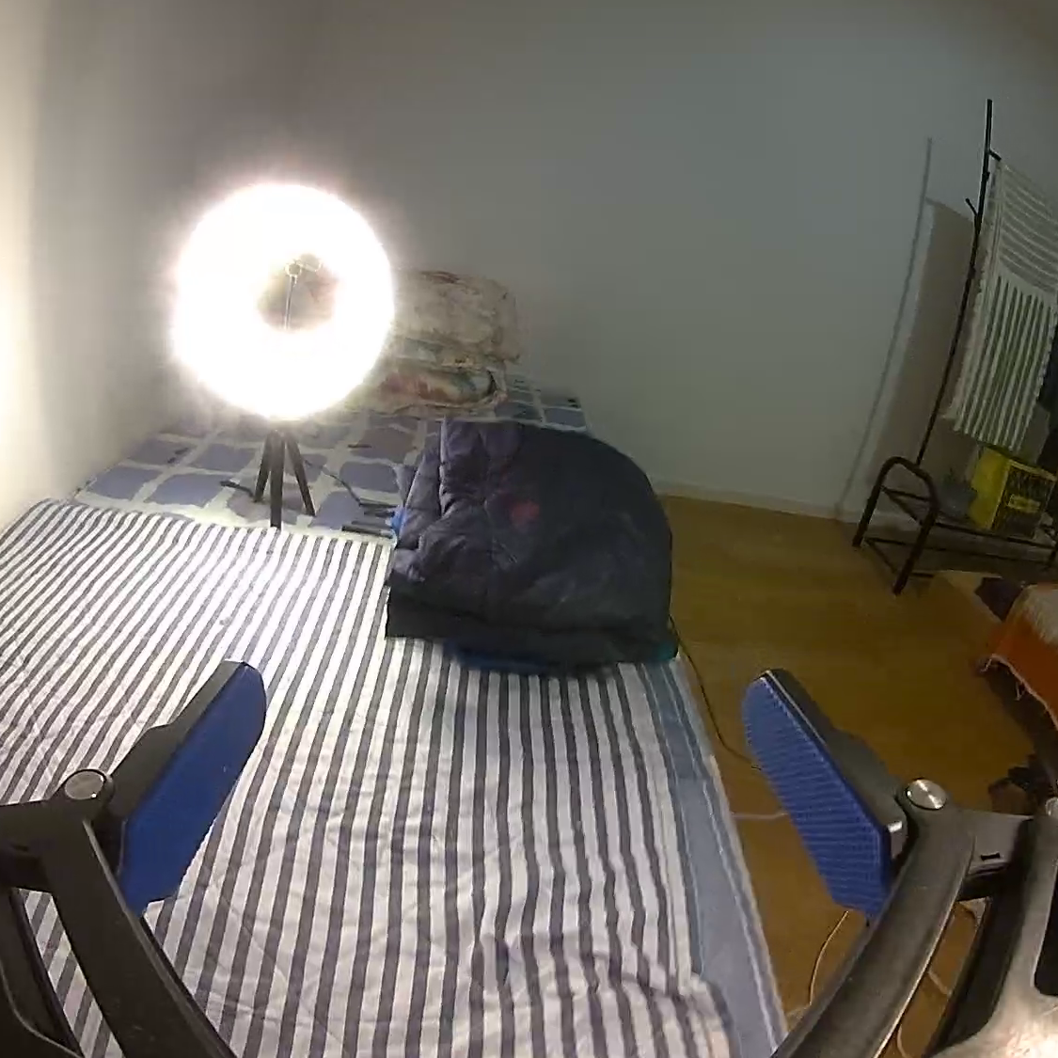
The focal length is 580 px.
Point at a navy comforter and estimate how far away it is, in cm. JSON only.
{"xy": [534, 545], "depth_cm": 56.3}
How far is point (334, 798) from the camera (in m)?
0.410
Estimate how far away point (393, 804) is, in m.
0.416
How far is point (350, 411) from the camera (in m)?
1.320
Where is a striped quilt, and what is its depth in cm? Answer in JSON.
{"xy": [446, 860], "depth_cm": 37.8}
